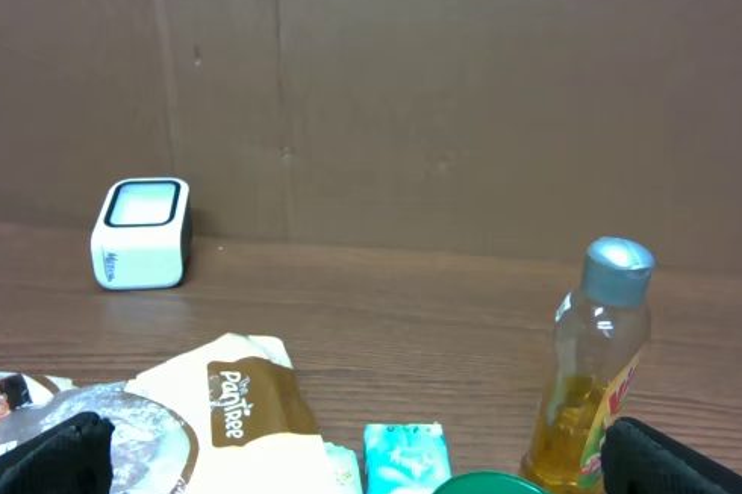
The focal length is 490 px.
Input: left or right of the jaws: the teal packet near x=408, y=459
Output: I'd say right.
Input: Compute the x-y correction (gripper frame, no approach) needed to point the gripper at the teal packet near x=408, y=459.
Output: It's 2.2cm to the right and 15.4cm down.
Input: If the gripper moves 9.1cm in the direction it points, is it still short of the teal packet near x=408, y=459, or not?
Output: yes
